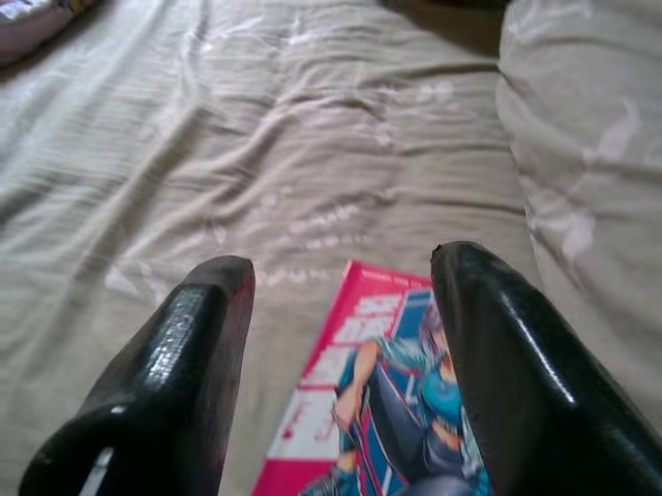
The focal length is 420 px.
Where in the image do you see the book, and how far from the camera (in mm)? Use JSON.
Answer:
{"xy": [382, 413], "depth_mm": 265}

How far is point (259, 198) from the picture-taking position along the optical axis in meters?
0.421

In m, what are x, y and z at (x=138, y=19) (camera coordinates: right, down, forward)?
(-0.305, -0.360, 0.664)

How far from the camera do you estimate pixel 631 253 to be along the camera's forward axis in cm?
24.2

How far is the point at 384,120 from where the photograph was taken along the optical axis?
476mm

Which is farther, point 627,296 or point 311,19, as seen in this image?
point 311,19

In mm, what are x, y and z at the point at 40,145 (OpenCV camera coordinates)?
(-345, -118, 497)

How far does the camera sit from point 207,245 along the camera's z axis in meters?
0.388

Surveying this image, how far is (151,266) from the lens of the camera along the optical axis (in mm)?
377

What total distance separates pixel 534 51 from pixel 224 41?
421 millimetres

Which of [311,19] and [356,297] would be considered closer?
[356,297]

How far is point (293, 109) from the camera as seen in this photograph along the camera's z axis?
504mm

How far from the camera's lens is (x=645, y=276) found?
0.230 m

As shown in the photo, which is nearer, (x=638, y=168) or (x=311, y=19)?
(x=638, y=168)

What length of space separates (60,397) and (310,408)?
0.190 m

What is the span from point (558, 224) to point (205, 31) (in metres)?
0.570

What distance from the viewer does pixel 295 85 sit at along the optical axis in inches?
20.90

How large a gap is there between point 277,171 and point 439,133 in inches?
7.11
